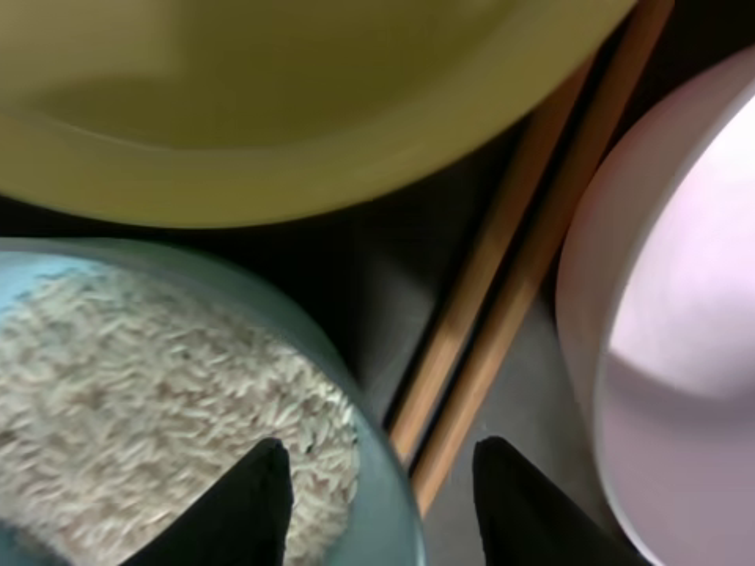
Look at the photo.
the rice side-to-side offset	5.9 centimeters left
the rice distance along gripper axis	2.9 centimeters
